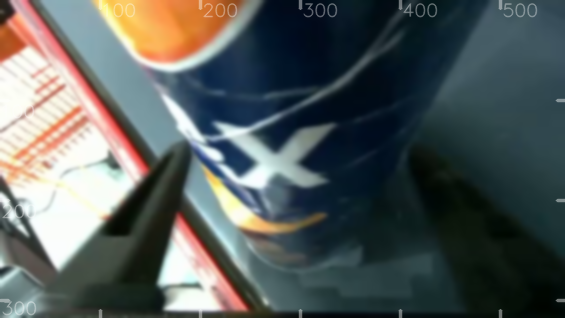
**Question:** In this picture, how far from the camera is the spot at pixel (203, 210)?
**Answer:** 187 mm

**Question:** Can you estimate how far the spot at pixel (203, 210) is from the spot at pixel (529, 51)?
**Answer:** 261 mm

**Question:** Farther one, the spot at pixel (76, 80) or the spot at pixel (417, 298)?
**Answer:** The spot at pixel (76, 80)

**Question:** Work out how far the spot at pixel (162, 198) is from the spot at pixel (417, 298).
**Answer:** 133 mm

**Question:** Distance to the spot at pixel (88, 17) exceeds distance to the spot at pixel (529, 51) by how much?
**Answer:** 91 mm

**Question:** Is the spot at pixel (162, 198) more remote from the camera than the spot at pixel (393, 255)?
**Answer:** No

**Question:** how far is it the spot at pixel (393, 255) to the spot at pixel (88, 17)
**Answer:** 365 mm

